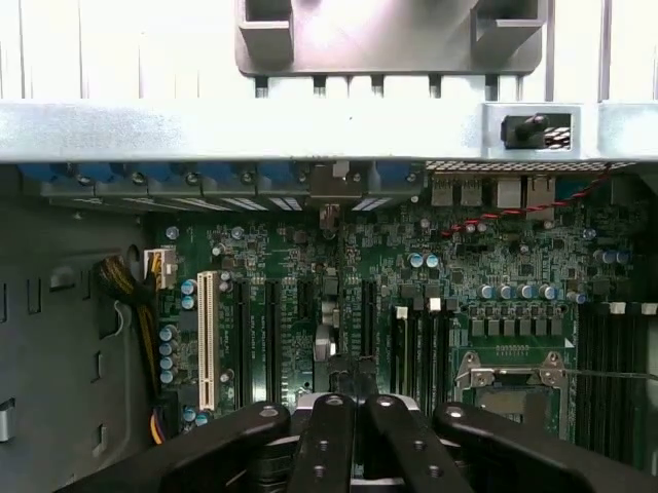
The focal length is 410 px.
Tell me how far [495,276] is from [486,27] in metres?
0.159

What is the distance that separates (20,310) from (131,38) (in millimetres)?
205

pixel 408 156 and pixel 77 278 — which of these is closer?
pixel 408 156

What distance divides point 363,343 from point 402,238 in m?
0.072

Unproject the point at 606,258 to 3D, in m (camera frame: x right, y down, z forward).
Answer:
(0.180, 0.004, 0.259)

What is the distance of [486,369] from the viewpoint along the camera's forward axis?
0.262 metres

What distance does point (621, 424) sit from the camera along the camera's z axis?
26.7cm

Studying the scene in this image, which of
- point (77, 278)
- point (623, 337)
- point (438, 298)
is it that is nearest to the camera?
point (77, 278)

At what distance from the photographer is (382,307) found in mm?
262

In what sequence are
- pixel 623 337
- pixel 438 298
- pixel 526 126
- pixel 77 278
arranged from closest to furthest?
pixel 526 126 → pixel 77 278 → pixel 438 298 → pixel 623 337

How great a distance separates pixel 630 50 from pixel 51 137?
13.72 inches

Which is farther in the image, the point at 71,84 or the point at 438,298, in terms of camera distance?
the point at 71,84

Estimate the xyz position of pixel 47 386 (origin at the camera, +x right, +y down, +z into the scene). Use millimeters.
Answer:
(-116, 56, 166)

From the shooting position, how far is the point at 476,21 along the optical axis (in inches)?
10.16

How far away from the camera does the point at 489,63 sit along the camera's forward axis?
0.892 feet

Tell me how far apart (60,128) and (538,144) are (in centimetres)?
13.1

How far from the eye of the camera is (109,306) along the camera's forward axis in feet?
0.707

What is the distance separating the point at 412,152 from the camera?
111mm

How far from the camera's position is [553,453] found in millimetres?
84

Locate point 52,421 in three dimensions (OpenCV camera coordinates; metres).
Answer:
(-0.117, 0.072, 0.170)

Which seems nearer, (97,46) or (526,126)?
(526,126)

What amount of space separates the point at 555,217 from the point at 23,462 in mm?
305

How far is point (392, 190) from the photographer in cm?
15.2
